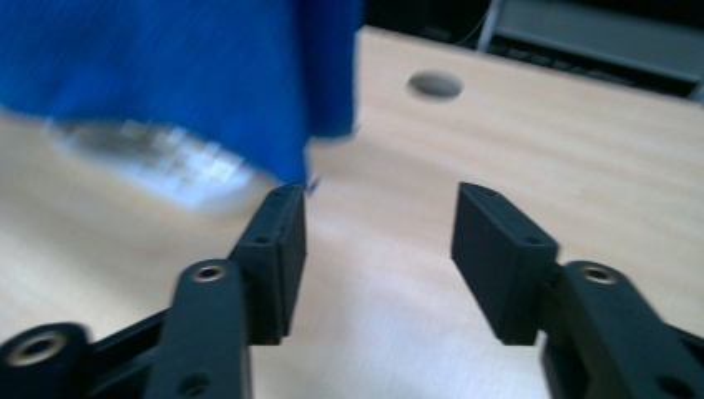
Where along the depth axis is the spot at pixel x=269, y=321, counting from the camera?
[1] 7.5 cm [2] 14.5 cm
[1]

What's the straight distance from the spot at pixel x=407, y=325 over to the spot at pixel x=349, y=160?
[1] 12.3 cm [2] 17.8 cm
[1]

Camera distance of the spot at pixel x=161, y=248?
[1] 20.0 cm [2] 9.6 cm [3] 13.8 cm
[1]

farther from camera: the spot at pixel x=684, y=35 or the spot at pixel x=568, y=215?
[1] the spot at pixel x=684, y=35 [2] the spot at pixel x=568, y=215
[1]

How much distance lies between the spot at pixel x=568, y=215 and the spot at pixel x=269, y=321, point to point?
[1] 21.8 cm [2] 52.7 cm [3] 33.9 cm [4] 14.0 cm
[1]

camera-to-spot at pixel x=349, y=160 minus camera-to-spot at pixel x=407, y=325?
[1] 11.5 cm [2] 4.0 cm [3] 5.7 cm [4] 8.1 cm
[4]

